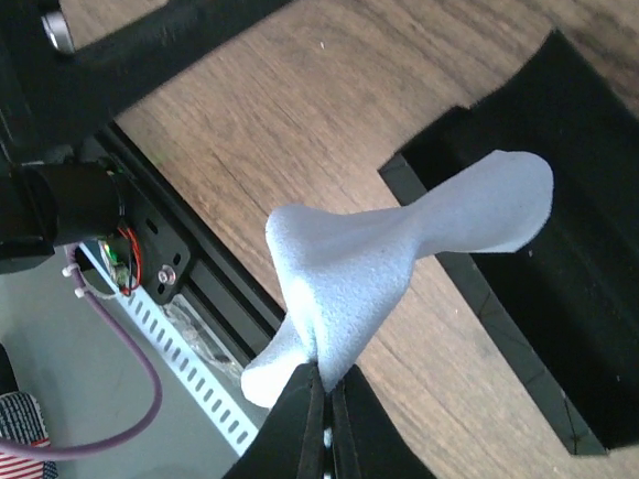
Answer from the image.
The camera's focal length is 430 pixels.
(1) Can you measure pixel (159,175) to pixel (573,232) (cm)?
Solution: 28.7 cm
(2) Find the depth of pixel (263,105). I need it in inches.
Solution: 10.8 in
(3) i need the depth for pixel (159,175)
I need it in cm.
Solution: 33.9 cm
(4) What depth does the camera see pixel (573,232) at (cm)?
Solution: 19.9 cm
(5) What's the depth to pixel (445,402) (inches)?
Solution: 9.9 in
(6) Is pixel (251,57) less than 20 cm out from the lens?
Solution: no
